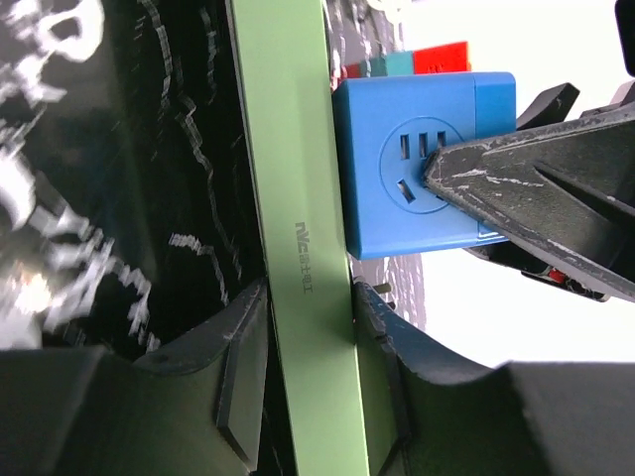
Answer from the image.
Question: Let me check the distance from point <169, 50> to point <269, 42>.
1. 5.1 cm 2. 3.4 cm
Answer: 2

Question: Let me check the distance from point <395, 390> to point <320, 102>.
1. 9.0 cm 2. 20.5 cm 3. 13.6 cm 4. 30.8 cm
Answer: 1

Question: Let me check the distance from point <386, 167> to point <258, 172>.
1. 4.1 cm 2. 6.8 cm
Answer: 1

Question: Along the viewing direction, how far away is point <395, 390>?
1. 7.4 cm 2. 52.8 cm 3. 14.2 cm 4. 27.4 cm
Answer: 1

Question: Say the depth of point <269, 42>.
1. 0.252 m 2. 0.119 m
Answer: 2

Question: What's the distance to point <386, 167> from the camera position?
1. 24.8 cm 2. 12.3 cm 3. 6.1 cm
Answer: 2

